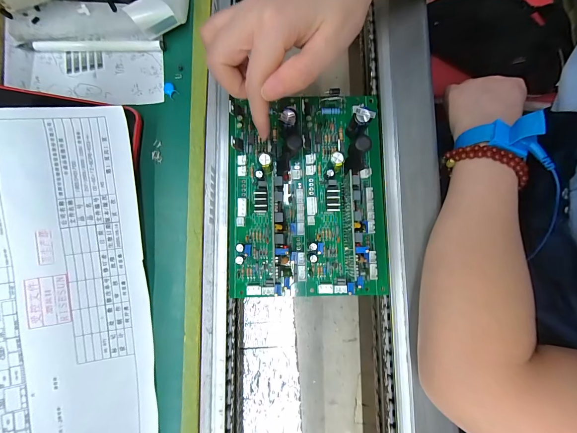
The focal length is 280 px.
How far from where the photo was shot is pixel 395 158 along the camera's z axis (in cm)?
24.2

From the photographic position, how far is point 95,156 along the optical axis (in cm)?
21.9

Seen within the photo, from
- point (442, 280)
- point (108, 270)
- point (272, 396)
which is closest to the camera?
point (442, 280)

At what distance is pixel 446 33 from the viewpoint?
522mm

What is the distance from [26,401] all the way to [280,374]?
0.726ft

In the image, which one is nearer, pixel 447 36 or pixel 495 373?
pixel 495 373

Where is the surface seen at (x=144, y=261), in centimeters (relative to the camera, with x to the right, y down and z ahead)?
(-11.6, 3.7, 22.4)

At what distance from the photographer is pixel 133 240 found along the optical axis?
22.3cm

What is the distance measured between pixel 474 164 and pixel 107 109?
29.7 cm

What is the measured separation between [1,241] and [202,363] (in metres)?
0.174

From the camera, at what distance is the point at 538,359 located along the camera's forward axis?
0.533 ft

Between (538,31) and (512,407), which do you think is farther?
(538,31)

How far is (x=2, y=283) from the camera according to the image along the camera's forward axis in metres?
0.206

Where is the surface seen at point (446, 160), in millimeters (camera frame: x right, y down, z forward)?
(143, -51, 251)

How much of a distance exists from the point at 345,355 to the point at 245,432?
0.461ft

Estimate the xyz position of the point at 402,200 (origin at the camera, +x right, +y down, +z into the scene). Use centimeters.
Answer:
(9.7, -1.4, 23.7)

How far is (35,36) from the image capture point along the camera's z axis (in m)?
0.244

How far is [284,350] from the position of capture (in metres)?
0.321

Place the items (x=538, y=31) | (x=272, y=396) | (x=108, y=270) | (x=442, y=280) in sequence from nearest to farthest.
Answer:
(x=442, y=280), (x=108, y=270), (x=272, y=396), (x=538, y=31)

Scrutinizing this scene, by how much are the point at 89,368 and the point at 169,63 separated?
259mm

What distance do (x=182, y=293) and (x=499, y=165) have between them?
0.271 m

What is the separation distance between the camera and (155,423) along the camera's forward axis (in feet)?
0.700

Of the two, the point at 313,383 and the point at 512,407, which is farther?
the point at 313,383
